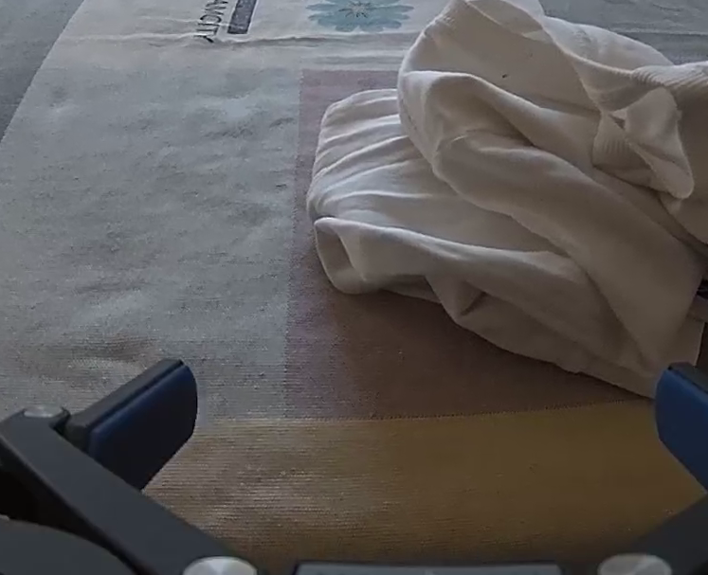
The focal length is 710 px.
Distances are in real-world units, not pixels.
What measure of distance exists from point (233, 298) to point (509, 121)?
0.133 metres

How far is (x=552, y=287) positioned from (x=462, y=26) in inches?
5.14

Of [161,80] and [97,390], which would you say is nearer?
[97,390]

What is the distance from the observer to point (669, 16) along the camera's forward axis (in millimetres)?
466

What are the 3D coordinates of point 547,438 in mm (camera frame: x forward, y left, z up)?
(252, -70, -57)

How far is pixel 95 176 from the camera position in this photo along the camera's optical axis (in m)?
0.337

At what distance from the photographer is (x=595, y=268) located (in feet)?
0.776

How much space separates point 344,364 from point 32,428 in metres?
0.185

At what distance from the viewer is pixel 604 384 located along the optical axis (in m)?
0.265

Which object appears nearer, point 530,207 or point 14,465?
point 14,465

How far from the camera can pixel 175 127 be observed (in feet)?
1.190

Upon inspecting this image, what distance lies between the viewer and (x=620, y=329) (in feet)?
0.794

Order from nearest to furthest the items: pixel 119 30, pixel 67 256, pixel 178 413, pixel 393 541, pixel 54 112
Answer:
pixel 178 413, pixel 393 541, pixel 67 256, pixel 54 112, pixel 119 30

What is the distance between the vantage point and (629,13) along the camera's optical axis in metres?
0.464

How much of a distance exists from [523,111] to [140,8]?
0.314 m

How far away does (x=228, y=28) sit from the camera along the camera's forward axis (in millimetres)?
435

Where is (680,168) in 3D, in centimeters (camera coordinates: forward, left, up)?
(21.8, -11.0, 3.9)

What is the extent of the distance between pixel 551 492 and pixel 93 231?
22.6cm

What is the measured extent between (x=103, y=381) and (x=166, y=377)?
14.5cm

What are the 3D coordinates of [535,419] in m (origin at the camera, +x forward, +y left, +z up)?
(0.257, -0.067, -0.050)

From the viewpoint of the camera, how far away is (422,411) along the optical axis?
10.22 inches

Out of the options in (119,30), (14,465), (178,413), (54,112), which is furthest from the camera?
(119,30)

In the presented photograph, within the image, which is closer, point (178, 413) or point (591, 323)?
point (178, 413)
